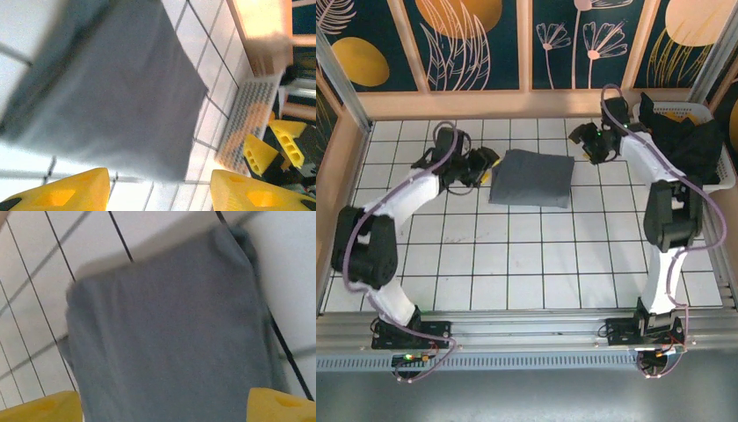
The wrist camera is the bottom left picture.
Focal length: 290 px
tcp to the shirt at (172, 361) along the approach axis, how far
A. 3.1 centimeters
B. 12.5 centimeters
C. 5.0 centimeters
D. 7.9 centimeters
B. 12.5 centimeters
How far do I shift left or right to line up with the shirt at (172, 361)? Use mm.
right: 10 millimeters
